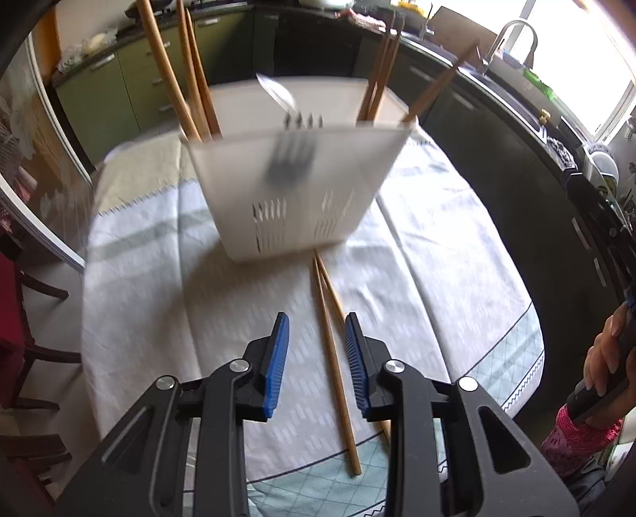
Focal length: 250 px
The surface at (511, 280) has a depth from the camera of 29.0 centimeters.
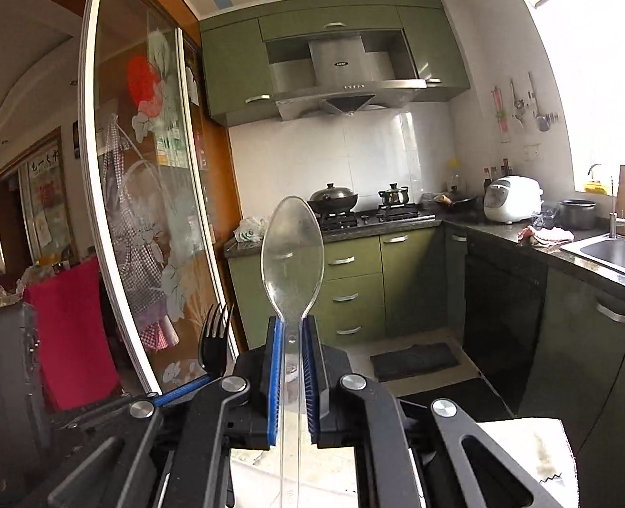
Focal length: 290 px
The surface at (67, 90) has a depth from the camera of 179.5 centimeters.
